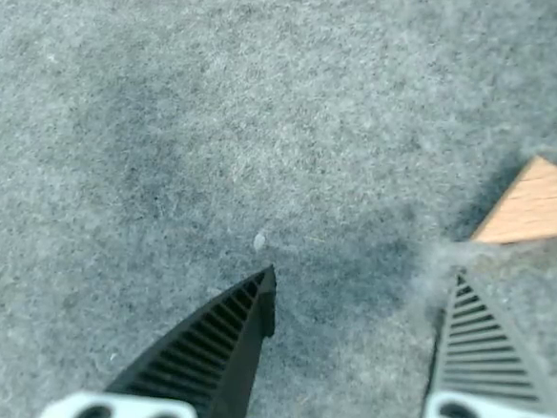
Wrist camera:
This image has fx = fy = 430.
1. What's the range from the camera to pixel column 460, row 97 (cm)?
14.4 cm
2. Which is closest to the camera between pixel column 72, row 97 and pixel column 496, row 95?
pixel column 496, row 95
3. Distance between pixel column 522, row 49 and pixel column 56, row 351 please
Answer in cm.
19.7 cm
